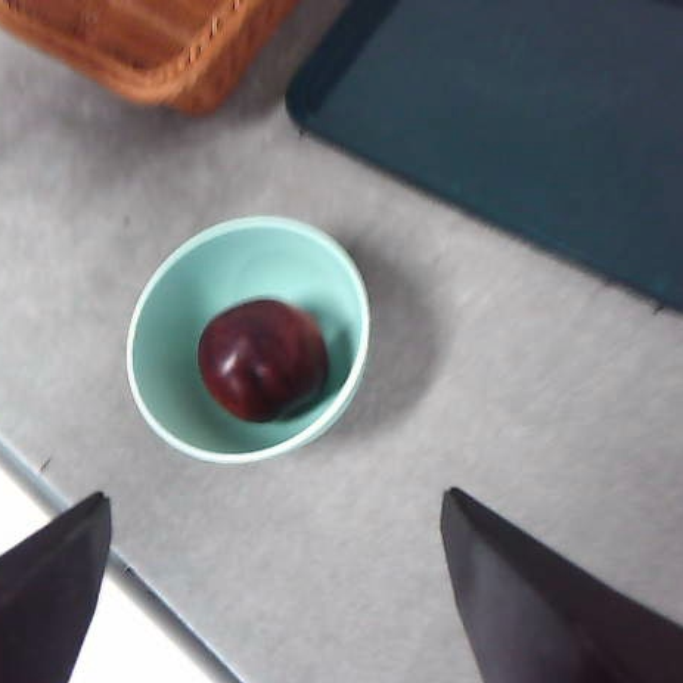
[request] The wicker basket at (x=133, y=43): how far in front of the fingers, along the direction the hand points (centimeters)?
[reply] 39.9 centimeters.
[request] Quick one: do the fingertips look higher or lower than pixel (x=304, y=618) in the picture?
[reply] Higher.
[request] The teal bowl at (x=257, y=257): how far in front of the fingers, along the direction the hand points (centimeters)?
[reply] 22.3 centimeters.
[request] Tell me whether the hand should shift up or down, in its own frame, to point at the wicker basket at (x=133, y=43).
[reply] Up.
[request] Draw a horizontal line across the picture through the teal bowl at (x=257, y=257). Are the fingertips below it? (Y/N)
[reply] Y.
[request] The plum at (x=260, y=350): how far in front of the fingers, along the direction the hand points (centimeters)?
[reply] 17.5 centimeters.
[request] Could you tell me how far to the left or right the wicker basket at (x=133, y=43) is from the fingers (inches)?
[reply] Left by 3.8 inches.
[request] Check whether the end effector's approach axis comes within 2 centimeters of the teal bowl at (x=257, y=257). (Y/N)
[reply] Y.
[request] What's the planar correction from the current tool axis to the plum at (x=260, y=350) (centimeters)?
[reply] Left by 0.7 centimeters and down by 3.6 centimeters.
